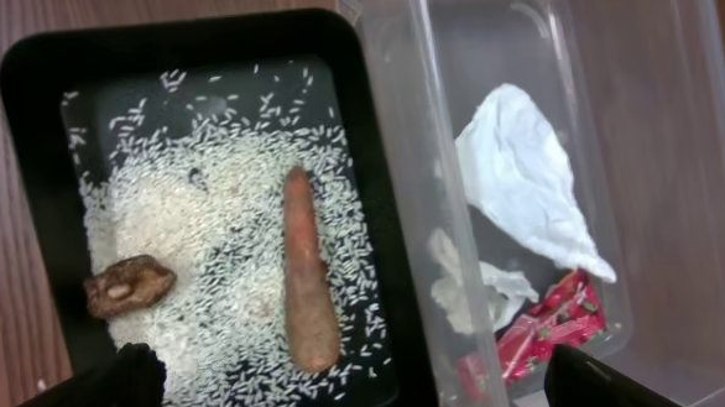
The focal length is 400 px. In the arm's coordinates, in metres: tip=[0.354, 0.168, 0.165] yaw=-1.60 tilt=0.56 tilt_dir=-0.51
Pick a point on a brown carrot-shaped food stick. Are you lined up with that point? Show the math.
Brown carrot-shaped food stick: at (311, 319)
Spot straight below the gripper: (278, 284)
Error right in the picture: about 0.017 m
Error up in the picture: about -0.019 m
Picture right, in the arm's axes = (cos(yaw), sin(yaw)) = (cos(-1.60), sin(-1.60)) = (-0.029, -1.000)
Picture up, in the arm's axes = (-sin(yaw), cos(yaw)) = (1.000, -0.029)
Move = error right * picture right + error up * picture up = 0.017 * (-0.029, -1.000) + (-0.019) * (1.000, -0.029) = (-0.019, -0.016) m
Target = tip + move = (0.354, 0.168) + (-0.019, -0.016) = (0.335, 0.152) m
Distance to move = sqrt((-0.019)^2 + (-0.016)^2) = 0.025 m
Lined up (within 0.02 m)? 0.025 >= 0.02, so no
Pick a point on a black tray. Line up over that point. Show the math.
Black tray: at (55, 62)
Spot straight below the gripper: (278, 284)
Error right in the picture: about -0.124 m
Error up in the picture: about 0.123 m
Picture right, in the arm's axes = (cos(yaw), sin(yaw)) = (cos(-1.60), sin(-1.60)) = (-0.029, -1.000)
Picture up, in the arm's axes = (-sin(yaw), cos(yaw)) = (1.000, -0.029)
Move = error right * picture right + error up * picture up = -0.124 * (-0.029, -1.000) + 0.123 * (1.000, -0.029) = (0.127, 0.120) m
Target = tip + move = (0.354, 0.168) + (0.127, 0.120) = (0.481, 0.288) m
Distance to move = sqrt(0.127^2 + 0.120^2) = 0.175 m
Already lined up (within 0.02 m)? 0.175 >= 0.02, so no
